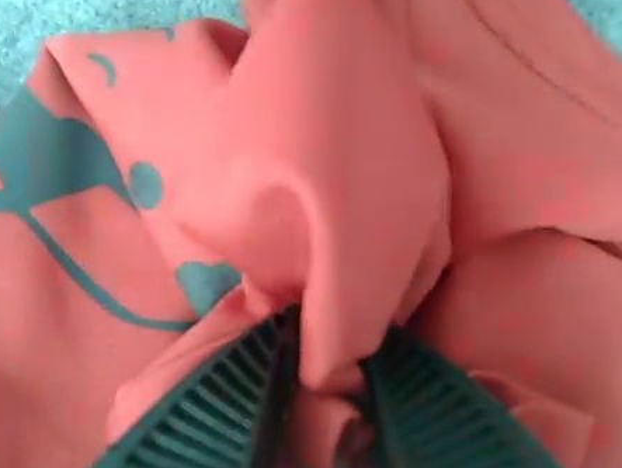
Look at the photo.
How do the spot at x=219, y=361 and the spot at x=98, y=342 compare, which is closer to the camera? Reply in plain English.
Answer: The nearer one is the spot at x=219, y=361.
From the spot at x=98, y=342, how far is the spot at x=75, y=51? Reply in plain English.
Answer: I get 6.2 cm.
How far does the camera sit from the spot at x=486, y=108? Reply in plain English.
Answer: That's 12.4 cm.
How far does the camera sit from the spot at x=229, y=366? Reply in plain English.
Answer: I'd estimate 10.8 cm.
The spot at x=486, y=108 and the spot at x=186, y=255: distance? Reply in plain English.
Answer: 7.0 cm
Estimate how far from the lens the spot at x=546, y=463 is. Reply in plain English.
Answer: Its depth is about 8.3 cm.
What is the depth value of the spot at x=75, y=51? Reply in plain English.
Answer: Estimated at 13.9 cm.
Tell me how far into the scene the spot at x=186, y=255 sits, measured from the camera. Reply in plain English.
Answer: Approximately 13.8 cm.
